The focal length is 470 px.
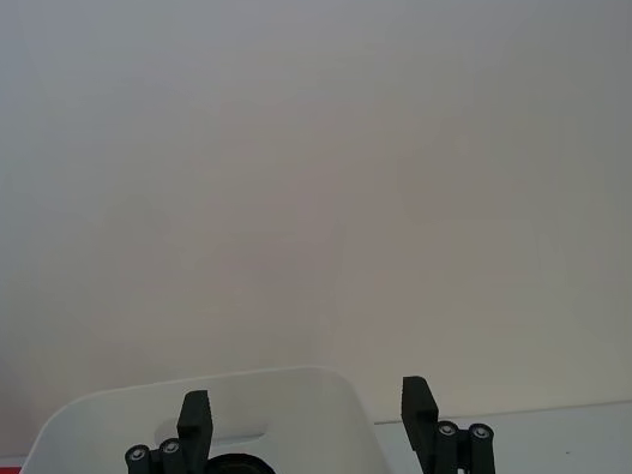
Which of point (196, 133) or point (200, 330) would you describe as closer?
point (196, 133)

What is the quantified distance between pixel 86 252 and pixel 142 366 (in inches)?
4.26

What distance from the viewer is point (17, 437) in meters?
0.40

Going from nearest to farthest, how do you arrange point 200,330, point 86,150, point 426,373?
point 86,150 < point 200,330 < point 426,373

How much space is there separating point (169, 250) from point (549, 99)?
29.5cm

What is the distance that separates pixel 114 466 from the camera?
314 millimetres

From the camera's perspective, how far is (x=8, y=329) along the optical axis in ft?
1.17

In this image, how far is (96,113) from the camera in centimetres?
30.9

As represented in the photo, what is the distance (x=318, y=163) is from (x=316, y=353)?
0.531ft

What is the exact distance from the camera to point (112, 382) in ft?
1.27

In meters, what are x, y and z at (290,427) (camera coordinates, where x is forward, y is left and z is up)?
(0.335, 0.018, -0.137)

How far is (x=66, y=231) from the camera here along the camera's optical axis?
33.5 cm

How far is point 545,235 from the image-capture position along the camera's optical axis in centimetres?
38.2

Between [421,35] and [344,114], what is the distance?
0.07m

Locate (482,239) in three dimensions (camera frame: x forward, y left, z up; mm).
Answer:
(377, -131, -2)

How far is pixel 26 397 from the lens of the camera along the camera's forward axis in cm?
38.3

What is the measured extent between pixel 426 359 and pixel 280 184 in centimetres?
20.3

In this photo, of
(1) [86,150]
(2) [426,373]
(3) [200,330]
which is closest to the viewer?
(1) [86,150]

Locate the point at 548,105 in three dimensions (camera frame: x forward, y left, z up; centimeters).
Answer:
(34.3, -16.5, 9.3)

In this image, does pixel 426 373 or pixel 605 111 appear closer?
pixel 605 111

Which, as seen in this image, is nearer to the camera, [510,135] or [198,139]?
[198,139]

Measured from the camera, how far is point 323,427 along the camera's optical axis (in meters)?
0.33

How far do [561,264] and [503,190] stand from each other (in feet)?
0.29
